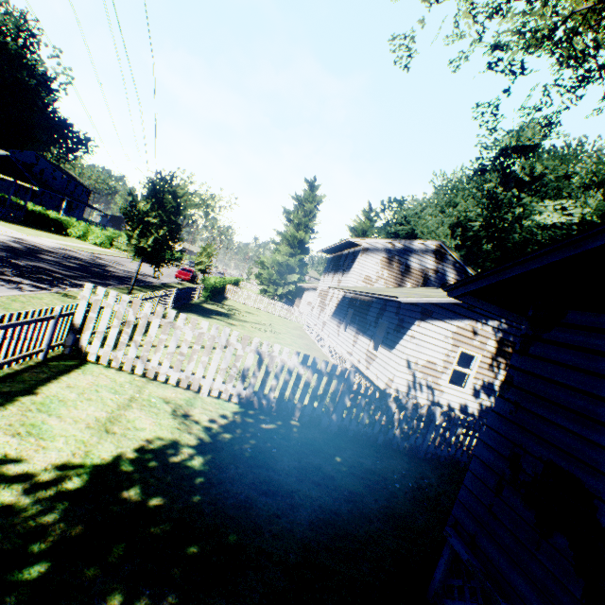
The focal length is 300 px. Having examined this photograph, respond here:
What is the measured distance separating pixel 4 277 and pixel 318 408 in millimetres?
13669

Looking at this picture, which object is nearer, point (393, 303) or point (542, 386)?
point (542, 386)

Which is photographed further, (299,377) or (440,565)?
(299,377)

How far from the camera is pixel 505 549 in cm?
359

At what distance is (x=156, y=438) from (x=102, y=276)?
18500mm

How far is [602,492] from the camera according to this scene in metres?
2.94

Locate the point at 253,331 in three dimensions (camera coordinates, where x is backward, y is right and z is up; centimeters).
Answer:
(-2020, -325, -193)

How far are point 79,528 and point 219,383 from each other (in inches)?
182

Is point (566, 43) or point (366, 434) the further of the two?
point (566, 43)

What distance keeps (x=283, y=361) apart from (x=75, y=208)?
73.3 meters

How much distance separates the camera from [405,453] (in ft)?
30.2

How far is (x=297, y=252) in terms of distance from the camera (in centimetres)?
4925

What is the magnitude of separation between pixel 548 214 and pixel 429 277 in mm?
14866

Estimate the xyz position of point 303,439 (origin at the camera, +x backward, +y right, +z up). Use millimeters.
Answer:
(-7785, 36, -3515)

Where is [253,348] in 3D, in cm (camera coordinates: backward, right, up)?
(-821, -132, -124)

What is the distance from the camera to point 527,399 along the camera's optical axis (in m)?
3.96

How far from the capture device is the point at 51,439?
4.79m

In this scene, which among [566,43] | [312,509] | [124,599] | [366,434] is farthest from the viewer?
[566,43]

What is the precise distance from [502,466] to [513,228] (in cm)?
2824

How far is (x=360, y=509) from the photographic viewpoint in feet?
19.1

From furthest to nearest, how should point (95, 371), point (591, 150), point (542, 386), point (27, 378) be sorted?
point (591, 150), point (95, 371), point (27, 378), point (542, 386)

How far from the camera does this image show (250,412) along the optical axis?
8195 millimetres

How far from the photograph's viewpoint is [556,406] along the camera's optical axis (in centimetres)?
359
